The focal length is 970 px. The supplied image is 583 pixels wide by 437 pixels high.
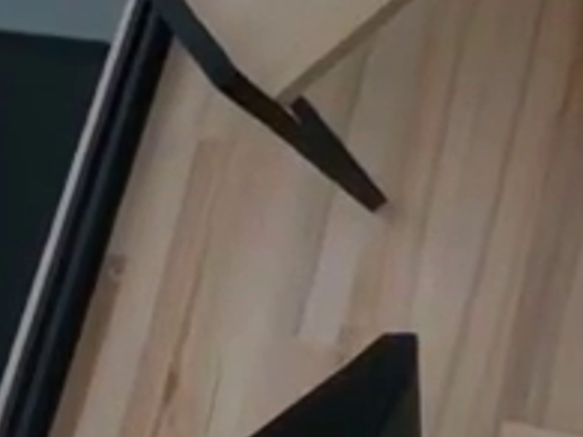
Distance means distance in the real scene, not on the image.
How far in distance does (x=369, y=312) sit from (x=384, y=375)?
0.428 metres

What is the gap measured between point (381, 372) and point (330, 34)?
12.68 inches

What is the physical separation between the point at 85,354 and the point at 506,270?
246mm

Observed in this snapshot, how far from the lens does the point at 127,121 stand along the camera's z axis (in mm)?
602

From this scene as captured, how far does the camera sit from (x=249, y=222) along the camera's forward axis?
56.3 centimetres

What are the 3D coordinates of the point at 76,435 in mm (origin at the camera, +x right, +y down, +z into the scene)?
(-115, 120, 570)

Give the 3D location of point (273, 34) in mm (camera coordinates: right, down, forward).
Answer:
(-6, -77, 415)

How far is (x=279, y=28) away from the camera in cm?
41.4

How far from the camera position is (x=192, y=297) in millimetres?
565

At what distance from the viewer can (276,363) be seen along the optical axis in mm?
533

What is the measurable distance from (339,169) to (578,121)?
133mm

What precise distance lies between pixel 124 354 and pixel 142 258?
2.17 inches

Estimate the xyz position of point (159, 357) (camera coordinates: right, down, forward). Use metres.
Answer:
(-0.070, 0.077, 0.563)

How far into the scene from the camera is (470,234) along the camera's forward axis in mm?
508

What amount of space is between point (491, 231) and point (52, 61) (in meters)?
1.339

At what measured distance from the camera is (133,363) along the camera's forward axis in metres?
0.569

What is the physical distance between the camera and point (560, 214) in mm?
490

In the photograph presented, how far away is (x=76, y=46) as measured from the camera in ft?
5.609
